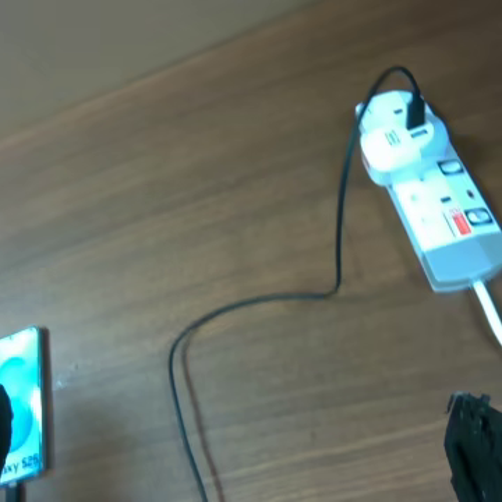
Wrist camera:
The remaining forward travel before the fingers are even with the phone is 30.1 centimeters.
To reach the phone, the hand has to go left.
